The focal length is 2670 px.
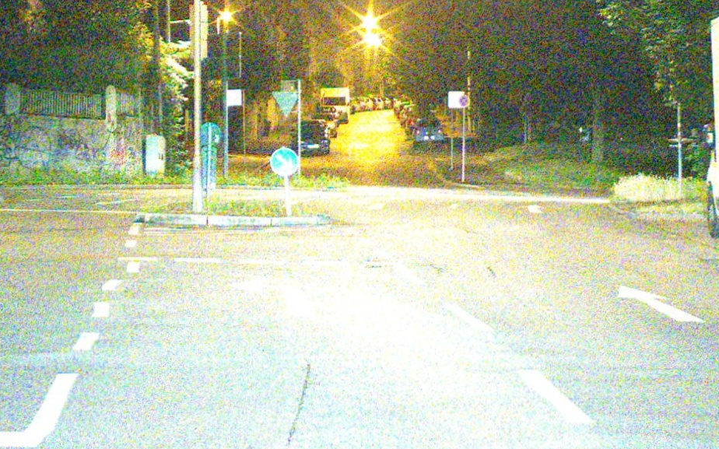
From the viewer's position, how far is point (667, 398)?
50.5 ft

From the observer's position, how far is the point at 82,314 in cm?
2080

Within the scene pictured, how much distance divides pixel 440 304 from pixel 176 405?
26.8ft

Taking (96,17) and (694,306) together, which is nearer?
(694,306)

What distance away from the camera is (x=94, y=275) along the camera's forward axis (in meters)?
26.0

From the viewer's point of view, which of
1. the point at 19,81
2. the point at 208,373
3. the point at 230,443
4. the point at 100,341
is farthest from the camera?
the point at 19,81

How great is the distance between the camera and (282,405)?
1459 centimetres

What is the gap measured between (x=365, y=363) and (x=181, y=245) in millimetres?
15126

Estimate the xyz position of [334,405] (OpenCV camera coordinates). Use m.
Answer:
(-0.14, 0.98, 14.70)

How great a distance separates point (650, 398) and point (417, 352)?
10.3ft

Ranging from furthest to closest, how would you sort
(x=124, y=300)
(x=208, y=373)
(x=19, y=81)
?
1. (x=19, y=81)
2. (x=124, y=300)
3. (x=208, y=373)

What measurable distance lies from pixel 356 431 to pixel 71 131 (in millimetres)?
58168

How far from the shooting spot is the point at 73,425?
44.5ft

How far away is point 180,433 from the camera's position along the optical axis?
13417 millimetres

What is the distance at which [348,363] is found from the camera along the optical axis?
17.1 metres

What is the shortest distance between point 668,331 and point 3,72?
50653mm

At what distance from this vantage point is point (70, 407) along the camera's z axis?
14382mm

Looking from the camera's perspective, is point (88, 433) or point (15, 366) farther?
point (15, 366)

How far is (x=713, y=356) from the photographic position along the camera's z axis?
18.2 meters

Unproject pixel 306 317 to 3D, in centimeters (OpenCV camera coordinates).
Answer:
(-41, 73, 2099)

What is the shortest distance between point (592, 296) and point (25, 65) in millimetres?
47730

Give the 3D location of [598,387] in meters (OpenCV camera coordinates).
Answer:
(1.43, 0.97, 15.97)

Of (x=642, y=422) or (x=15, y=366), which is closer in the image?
(x=642, y=422)
